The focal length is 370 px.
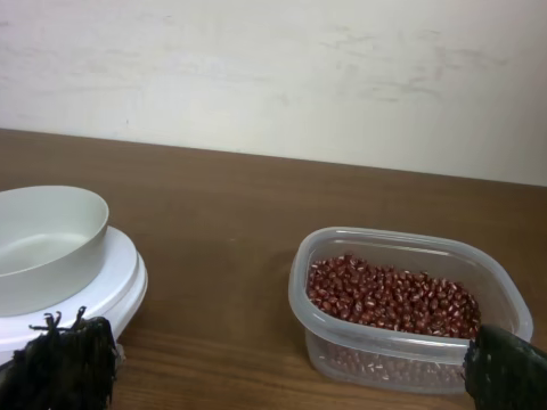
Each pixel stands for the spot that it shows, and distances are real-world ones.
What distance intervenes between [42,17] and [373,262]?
615mm

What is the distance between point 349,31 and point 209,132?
0.895 feet

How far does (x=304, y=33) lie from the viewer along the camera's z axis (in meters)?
0.533

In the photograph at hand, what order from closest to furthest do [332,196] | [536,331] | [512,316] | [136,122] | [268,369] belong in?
[512,316], [268,369], [536,331], [332,196], [136,122]

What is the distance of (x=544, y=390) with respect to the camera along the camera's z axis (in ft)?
0.212

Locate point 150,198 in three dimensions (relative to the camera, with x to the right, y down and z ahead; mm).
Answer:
(-158, -8, 491)

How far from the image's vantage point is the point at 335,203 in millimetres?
501

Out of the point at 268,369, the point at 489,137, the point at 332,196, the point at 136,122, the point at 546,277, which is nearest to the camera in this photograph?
the point at 268,369

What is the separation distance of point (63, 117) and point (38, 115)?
0.153 ft

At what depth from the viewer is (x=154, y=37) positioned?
570 mm

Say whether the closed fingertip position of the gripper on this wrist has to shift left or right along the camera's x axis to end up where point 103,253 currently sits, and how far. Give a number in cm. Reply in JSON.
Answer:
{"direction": "left", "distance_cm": 14.0}

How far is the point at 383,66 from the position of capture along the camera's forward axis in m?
0.536

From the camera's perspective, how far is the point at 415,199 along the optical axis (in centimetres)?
52.1

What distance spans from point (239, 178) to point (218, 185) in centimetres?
3.8

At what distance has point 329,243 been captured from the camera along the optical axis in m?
0.306

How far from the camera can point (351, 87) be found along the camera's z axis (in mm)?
558

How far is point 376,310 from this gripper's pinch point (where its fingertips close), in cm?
18.6

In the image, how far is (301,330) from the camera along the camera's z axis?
0.310m

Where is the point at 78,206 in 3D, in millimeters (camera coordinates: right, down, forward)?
(-167, 1, 327)

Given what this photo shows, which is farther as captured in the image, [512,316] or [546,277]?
[546,277]

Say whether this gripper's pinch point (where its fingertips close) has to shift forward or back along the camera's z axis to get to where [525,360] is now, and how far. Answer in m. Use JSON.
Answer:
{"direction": "back", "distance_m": 0.024}

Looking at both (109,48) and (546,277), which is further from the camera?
(109,48)

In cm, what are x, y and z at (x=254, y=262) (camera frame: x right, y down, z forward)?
(-1.9, 6.0, 38.7)

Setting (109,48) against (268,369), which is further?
(109,48)

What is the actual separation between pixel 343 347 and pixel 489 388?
0.163 metres

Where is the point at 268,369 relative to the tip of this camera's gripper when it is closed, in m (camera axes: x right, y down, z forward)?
(-0.009, 0.089, 0.183)

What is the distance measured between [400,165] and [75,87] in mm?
553
